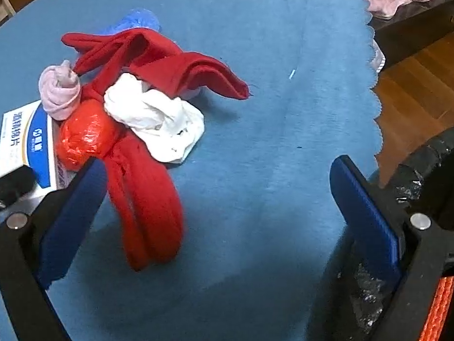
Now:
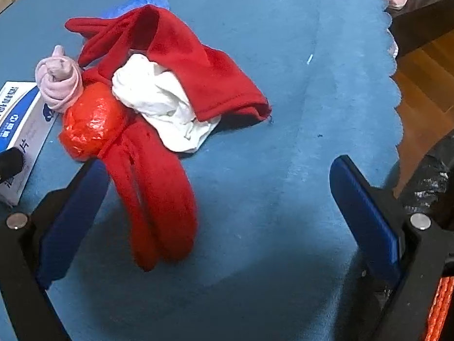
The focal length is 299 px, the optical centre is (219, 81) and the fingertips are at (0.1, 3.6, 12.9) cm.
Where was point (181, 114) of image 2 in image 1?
[168, 128]
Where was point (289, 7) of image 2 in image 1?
[276, 24]
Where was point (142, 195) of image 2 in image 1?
[133, 202]
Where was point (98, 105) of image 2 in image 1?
[92, 121]
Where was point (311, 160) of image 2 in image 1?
[292, 170]
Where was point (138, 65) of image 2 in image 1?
[127, 83]
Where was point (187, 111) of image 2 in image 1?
[172, 125]
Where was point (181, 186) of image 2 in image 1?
[168, 194]
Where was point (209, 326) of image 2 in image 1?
[201, 324]
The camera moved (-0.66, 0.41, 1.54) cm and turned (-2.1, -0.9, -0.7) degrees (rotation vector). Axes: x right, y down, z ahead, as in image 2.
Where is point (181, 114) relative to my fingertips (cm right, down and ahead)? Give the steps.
Same point in image 1: (168, 128)
Lens distortion: small
With the camera's turn undone = (168, 128) rotated by (2.1, 0.9, 0.7) degrees = (173, 116)
Shift in x = 173 − 181 = -8 px, too small to triangulate
Estimated depth ≈ 17.9 cm
Right of the camera = (x − centre x) × depth ÷ focal length = (181 − 219) × 17.9 ÷ 299 = -2.3 cm
Down from the camera = (y − centre y) × depth ÷ focal length = (114 − 81) × 17.9 ÷ 299 = 2.0 cm
Offset = (right, down, depth) − fingertips = (-2.3, 2.0, 17.9) − (0.1, 3.6, 12.9) = (-2.4, -1.6, 5.0) cm
Would the fingertips close on that exact spot? no
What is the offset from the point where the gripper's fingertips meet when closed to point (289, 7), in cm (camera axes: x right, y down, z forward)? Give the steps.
Same point in image 1: (276, 24)
Lens distortion: small
With the camera's turn undone = (276, 24) rotated by (2.1, 0.9, 0.7) degrees = (282, 13)
Shift in x = 282 − 289 = -7 px, too small to triangulate
Estimated depth ≈ 32.2 cm
Right of the camera ≈ 7.9 cm
Down from the camera ≈ -8.3 cm
Offset = (right, down, depth) − fingertips = (7.9, -8.3, 32.2) − (0.1, 3.6, 12.9) = (7.8, -11.9, 19.3) cm
Would the fingertips close on that exact spot? no
